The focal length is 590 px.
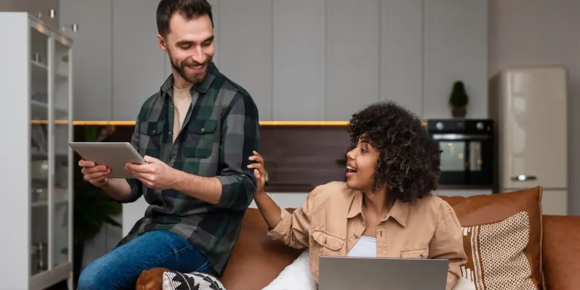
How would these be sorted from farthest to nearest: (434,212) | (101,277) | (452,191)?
(452,191) > (434,212) > (101,277)

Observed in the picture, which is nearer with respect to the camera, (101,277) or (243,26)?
(101,277)

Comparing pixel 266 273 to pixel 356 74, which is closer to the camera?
pixel 266 273

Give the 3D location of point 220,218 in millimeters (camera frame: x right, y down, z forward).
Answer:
(-220, 231, 1852)

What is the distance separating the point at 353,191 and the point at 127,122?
146 inches

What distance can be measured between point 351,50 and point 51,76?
8.36 feet

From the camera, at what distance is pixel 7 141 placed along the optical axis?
3566 mm

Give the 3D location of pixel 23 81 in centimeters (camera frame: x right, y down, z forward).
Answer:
(-163, -39, 359)

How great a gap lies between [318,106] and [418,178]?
3462 mm

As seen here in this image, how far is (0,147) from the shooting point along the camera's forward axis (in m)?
3.56

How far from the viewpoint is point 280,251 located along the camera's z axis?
2.11m

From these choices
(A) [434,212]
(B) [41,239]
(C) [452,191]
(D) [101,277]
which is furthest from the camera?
(C) [452,191]

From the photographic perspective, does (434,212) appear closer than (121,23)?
Yes

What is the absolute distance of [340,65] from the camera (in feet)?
17.4

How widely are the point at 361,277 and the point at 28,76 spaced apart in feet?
9.18

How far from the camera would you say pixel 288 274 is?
1.92 metres

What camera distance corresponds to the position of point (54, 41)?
163 inches

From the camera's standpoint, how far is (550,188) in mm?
4863

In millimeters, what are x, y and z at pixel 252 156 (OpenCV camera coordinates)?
(-119, 37, 1862)

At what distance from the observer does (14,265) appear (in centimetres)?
357

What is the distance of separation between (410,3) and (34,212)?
139 inches

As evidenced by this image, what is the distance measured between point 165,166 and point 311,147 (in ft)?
12.6

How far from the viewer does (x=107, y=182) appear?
1.93 m
